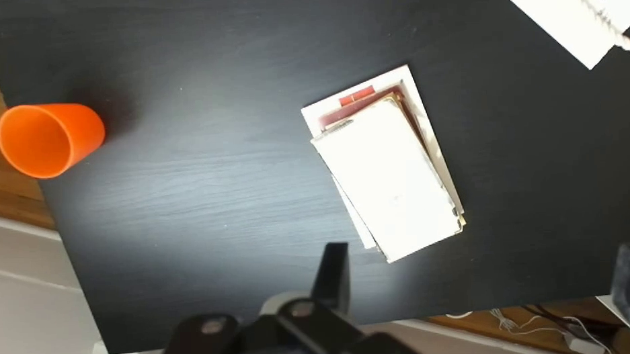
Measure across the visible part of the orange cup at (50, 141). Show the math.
True span: about 8.0 cm
Edges: (49, 104), (52, 177)
Apparent span = sqrt((52 - 49)^2 + (177 - 104)^2) = 73 px
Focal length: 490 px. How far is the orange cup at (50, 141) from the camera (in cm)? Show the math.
Distance from the camera = focal length * true span / apparent span = 490 * 8.0 / 73 = 53.7 cm
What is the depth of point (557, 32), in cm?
54.4
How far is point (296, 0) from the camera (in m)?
0.54
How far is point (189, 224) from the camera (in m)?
0.63
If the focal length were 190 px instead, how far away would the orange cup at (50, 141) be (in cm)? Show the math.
Distance from the camera = focal length * true span / apparent span = 190 * 8.0 / 73 = 20.8 cm
